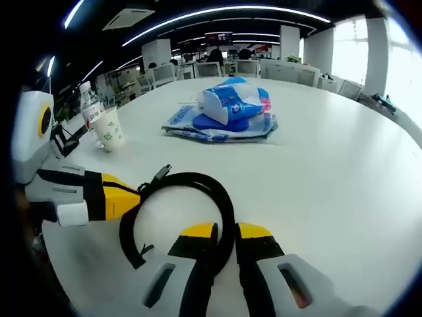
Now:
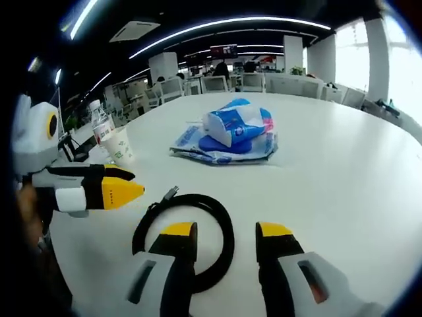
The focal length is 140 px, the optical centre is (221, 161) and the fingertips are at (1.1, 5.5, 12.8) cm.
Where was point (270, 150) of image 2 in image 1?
[269, 128]
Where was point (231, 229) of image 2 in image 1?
[232, 212]
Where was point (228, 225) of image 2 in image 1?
[228, 208]
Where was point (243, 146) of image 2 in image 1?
[240, 124]
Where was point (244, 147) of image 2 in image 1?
[242, 125]
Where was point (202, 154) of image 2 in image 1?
[196, 132]
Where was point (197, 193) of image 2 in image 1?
[192, 171]
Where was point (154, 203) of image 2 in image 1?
[144, 184]
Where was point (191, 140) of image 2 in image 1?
[184, 119]
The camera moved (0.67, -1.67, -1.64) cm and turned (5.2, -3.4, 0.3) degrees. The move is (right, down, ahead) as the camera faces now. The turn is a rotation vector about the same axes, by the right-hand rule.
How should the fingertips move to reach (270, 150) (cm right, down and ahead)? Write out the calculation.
In image 1: (269, 128)
Lens distortion: small
With the camera's turn undone = (269, 128) rotated by (-5.2, 3.4, -0.3) degrees = (277, 140)
Parallax in y = 140 - 150 = -10 px
Pixels from centre = 140 - 161 = -21 px
Depth = (focal length · move down - pixels from centre · move ahead) / parallax = (140 · (-1.67) - (-21) · (-1.64)) / (-10) = (-233.8 - 34.44) / (-10) = -268.24 / (-10) = 26.8 cm
Right of the camera ≈ 9.7 cm
Down from the camera ≈ -2.1 cm
From the fingertips = (right, down, depth) - fingertips = (9.7, -2.1, 26.8) - (1.1, 5.5, 12.8) = (8.6, -7.6, 14.0) cm
Between the fingers? no
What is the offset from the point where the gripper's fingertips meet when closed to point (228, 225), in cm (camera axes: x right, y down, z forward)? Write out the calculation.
In image 1: (228, 208)
Lens distortion: small
With the camera's turn undone = (228, 208) rotated by (-5.2, 3.4, -0.3) degrees = (237, 223)
Parallax in x = 237 - 228 = 9 px, too small to triangulate
Depth by eye ≈ 15.1 cm
Right of the camera ≈ 0.8 cm
Down from the camera ≈ 7.5 cm
From the fingertips = (right, down, depth) - fingertips = (0.8, 7.5, 15.1) - (1.1, 5.5, 12.8) = (-0.3, 2.0, 2.3) cm
Between the fingers? no
